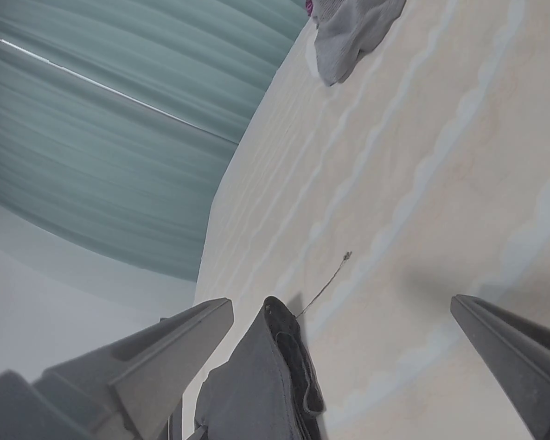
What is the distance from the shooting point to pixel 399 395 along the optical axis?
0.361 feet

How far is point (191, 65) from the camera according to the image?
1.299 m

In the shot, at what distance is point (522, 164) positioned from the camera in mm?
73

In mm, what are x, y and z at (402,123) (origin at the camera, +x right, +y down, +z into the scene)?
(99, -76, 162)

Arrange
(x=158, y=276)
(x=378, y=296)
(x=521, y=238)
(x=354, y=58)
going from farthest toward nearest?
(x=158, y=276) > (x=354, y=58) > (x=378, y=296) > (x=521, y=238)

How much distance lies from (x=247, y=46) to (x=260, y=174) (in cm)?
116.2

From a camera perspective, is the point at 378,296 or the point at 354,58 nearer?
the point at 378,296

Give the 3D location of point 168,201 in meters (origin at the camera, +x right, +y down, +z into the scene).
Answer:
(-0.874, -0.132, 1.959)

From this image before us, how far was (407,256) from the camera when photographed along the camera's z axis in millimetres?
134

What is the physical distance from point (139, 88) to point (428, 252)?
5.861 feet

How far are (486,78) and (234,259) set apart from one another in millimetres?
517

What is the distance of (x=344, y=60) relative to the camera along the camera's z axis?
256 millimetres

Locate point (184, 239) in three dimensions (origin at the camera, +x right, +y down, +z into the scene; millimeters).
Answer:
(-832, 188, 2246)

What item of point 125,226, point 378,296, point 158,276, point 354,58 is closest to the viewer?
point 378,296

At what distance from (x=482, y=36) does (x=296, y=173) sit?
0.919 ft

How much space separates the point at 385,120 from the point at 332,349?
0.196 metres

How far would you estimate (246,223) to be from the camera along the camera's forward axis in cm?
52.7

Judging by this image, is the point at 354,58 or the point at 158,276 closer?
the point at 354,58

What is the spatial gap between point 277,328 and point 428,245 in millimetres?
151

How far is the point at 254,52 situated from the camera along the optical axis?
1270 mm

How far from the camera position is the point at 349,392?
0.476ft

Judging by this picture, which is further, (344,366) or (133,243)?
(133,243)

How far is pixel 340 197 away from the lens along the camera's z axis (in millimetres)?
219
